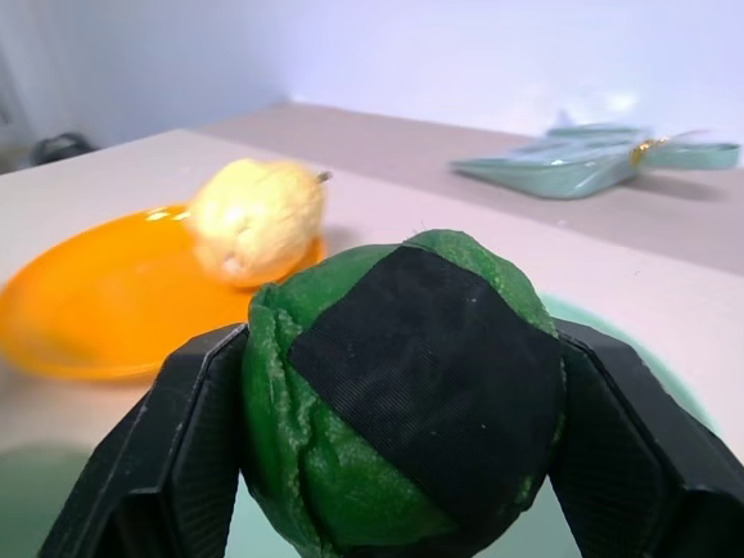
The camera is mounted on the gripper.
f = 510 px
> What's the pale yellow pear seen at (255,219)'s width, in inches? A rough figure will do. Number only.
3
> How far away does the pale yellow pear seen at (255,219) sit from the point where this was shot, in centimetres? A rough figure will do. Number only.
28
